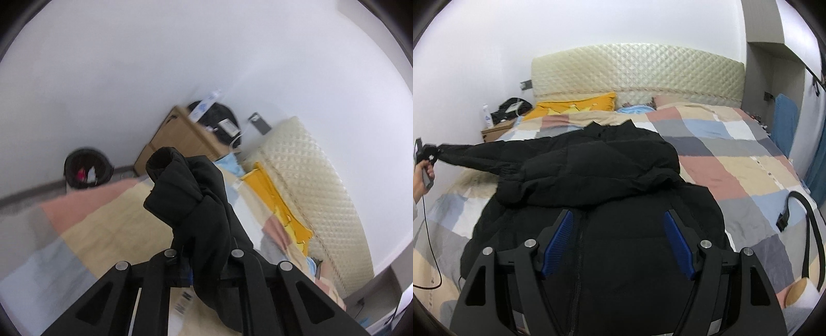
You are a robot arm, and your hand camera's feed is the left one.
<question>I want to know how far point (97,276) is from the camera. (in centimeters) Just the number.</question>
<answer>15</answer>
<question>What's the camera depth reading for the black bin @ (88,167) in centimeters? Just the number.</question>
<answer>66</answer>
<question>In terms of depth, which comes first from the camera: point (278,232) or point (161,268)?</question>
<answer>point (161,268)</answer>
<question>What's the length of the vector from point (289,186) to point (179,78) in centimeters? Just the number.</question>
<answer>90</answer>
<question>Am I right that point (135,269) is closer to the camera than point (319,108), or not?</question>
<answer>Yes</answer>
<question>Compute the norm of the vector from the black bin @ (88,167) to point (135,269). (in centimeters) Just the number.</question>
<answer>82</answer>
